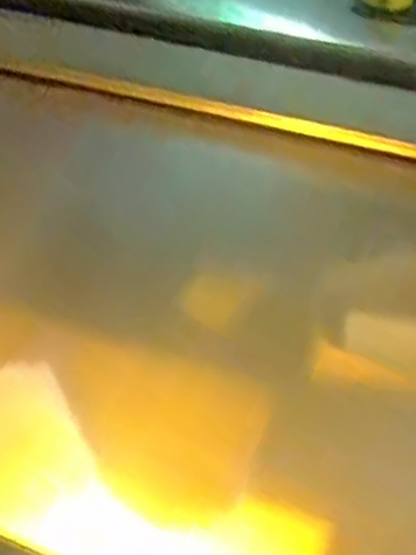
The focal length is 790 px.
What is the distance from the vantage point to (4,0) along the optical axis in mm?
806

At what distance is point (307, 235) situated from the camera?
0.821 meters

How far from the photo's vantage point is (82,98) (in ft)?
2.604

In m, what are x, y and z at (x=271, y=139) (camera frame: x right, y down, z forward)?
(0.061, -0.132, 0.745)

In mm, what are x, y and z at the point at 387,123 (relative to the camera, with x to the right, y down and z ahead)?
(173, -150, 754)

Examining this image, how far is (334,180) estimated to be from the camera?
29.66 inches

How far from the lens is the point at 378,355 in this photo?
2.883 ft

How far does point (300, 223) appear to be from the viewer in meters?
0.814

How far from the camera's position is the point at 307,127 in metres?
0.712

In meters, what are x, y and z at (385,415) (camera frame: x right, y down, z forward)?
(0.202, 0.155, 0.917)

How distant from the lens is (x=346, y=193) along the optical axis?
2.487 ft

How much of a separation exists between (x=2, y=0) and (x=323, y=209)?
1.306 feet

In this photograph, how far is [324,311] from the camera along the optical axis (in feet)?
2.889
